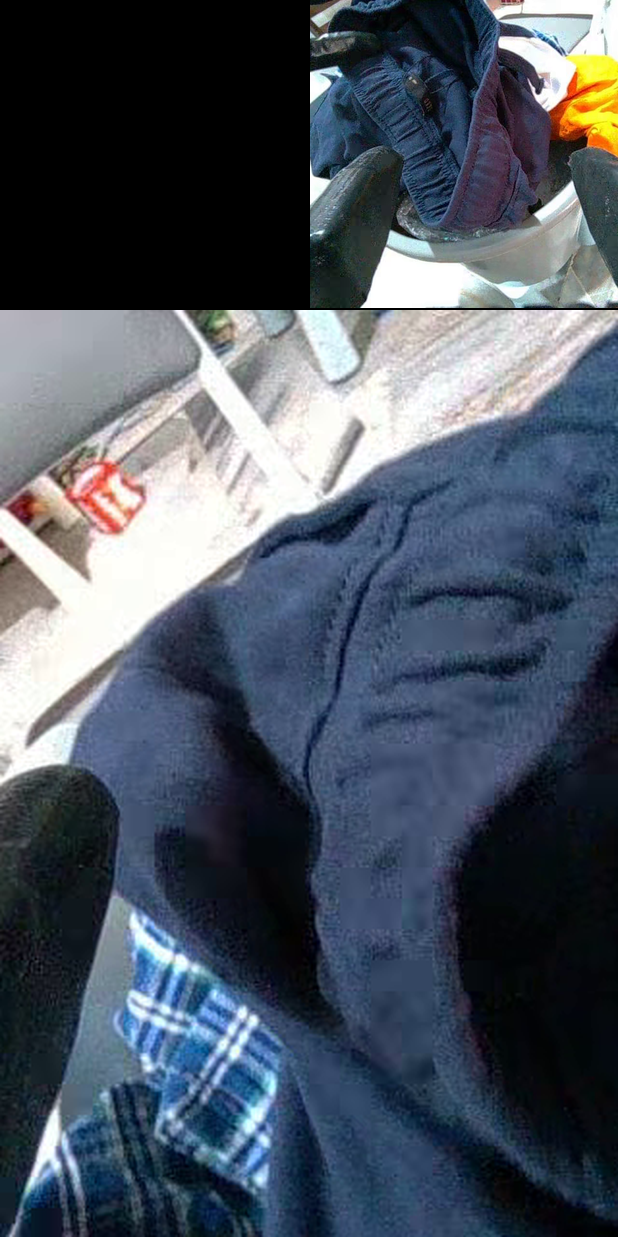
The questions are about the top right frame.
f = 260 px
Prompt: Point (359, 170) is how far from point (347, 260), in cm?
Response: 2.5 centimeters.

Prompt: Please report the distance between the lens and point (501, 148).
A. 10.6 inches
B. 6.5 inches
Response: B

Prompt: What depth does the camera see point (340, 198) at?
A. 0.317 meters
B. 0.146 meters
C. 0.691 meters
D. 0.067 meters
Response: D

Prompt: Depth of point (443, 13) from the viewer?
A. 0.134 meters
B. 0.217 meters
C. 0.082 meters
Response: B

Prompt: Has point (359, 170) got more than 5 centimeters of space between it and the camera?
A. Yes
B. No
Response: A

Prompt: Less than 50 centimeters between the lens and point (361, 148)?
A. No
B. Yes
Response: B

